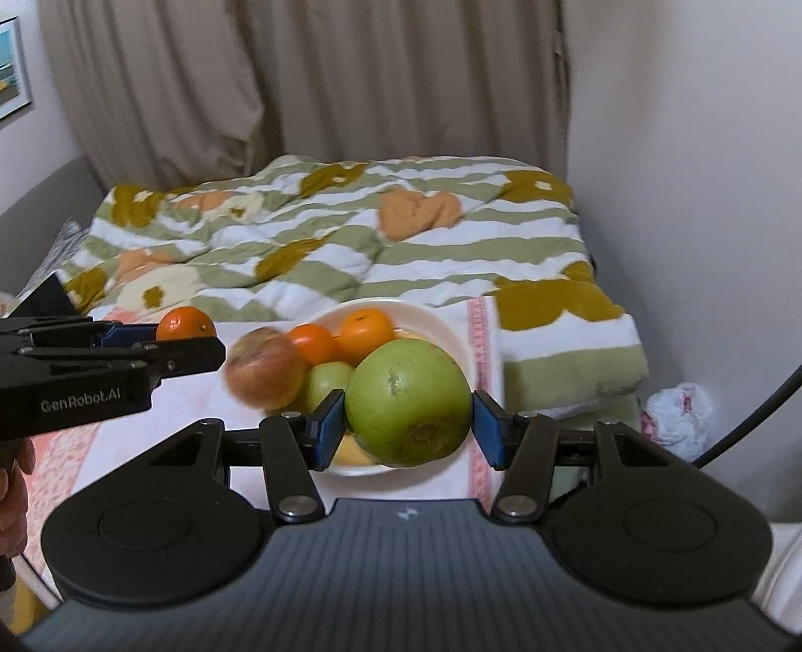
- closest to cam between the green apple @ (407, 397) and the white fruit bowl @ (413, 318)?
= green apple
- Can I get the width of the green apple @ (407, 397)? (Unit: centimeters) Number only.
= 4.4
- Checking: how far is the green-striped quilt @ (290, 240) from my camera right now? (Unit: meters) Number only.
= 0.945
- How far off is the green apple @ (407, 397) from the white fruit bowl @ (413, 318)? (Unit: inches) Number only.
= 10.9
